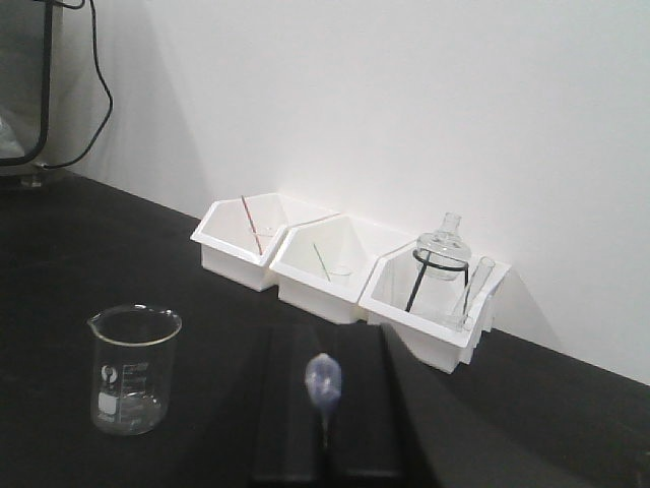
Roughly how far is pixel (74, 419) from pixel (324, 36) in the actual scene, in inches? Answer: around 28.8 in
camera to pixel (440, 359) distance pls
Give it in inches. Answer: around 26.5 in
closer to camera: pixel (268, 428) or pixel (324, 36)? Answer: pixel (268, 428)
At what distance from the camera does pixel (129, 156) appear, in inches? Answer: around 47.6 in
